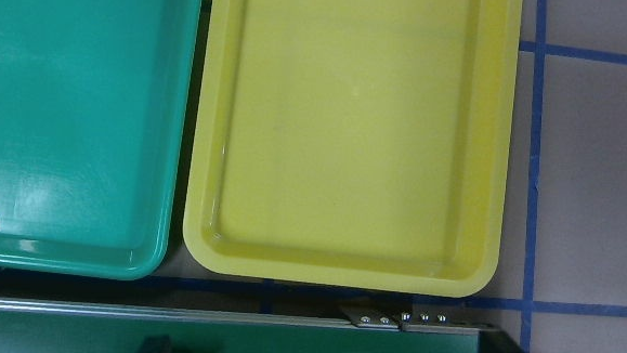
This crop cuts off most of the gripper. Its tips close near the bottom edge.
lateral/vertical alignment correction for the yellow tray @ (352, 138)
Answer in cm. Tell me briefly.
=> Translate 4.7 cm to the right and 4.8 cm up.
What's the remaining forward stroke to the yellow tray (cm)? Tell me briefly.
=> 28.9 cm.
